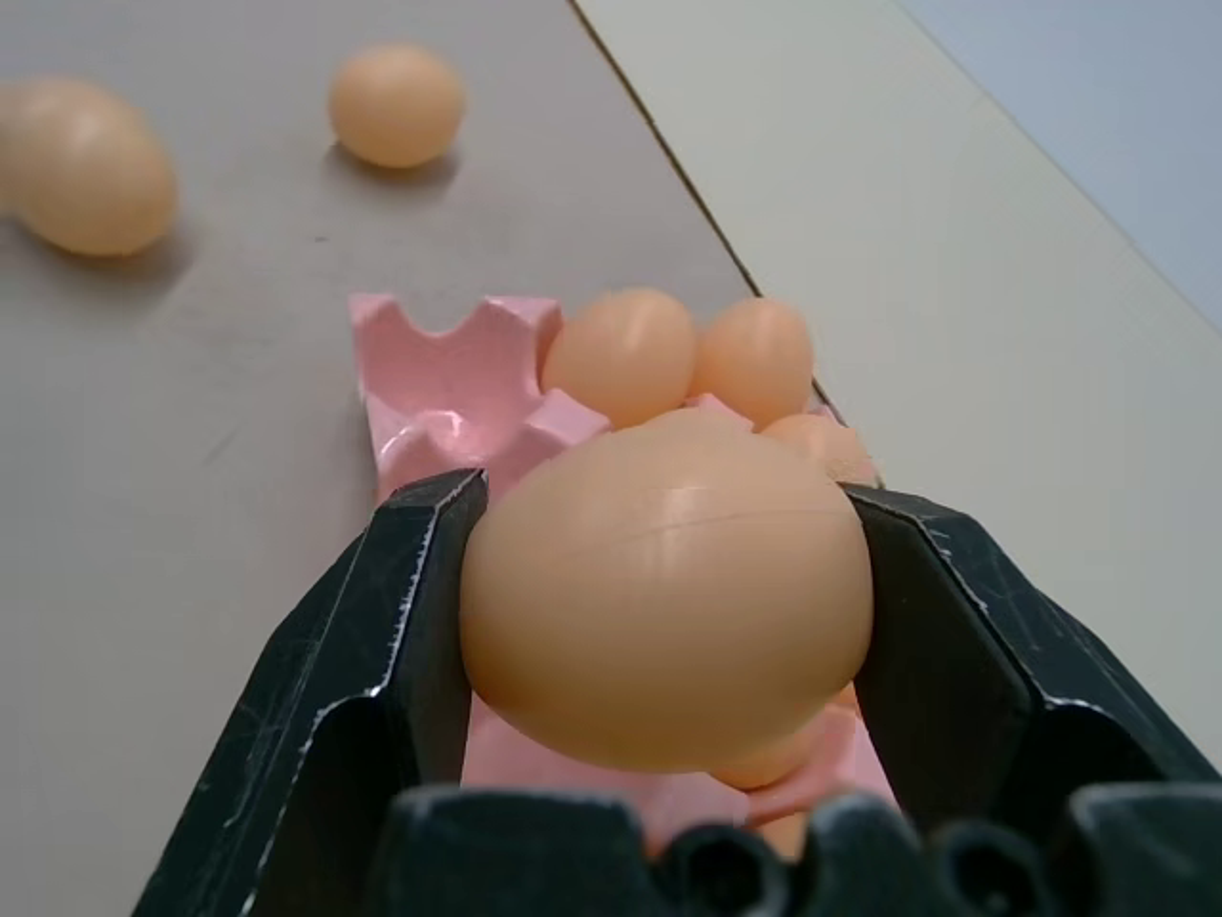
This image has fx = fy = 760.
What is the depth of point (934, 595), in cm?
7.2
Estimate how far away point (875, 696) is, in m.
0.083
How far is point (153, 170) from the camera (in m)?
0.187
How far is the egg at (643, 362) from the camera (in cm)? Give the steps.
Real size ≈ 3.6 cm
Edge pixels: (568, 322), (688, 386)
Size in the image = sqrt((688 - 568)^2 + (386 - 322)^2) = 136 px
Distance = focal length * real size / size in the image = 760 * 3.6 / 136 = 20.1 cm
